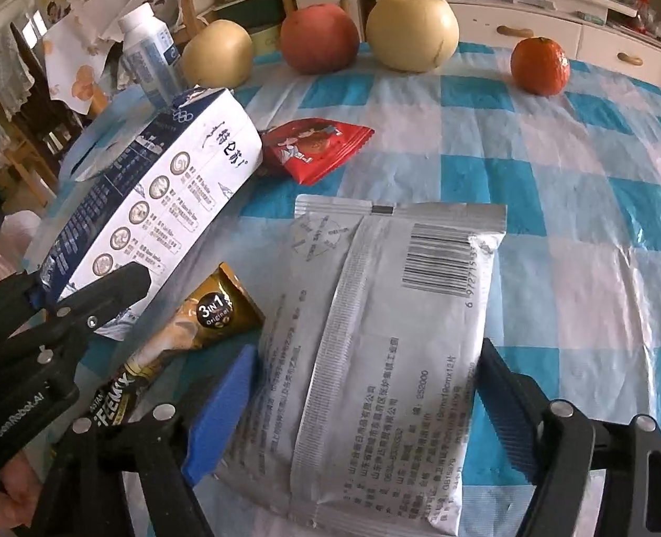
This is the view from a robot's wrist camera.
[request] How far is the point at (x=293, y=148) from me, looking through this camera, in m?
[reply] 0.162 m.
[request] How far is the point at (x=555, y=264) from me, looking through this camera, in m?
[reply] 0.124 m.
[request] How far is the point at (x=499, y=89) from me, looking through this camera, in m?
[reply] 0.203 m.
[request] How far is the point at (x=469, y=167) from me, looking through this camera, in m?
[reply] 0.165 m.
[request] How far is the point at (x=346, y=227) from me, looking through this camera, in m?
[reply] 0.129 m.
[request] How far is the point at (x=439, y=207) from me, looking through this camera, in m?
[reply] 0.128 m.
